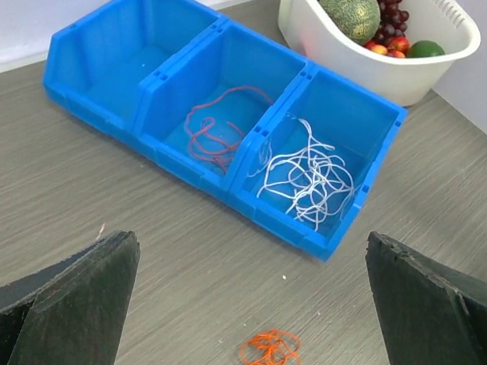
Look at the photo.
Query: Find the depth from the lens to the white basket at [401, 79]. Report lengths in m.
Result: 0.62 m.
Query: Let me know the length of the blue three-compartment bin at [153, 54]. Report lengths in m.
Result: 0.45 m.
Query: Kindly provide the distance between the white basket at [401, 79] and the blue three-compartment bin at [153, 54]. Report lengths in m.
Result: 0.42 m.
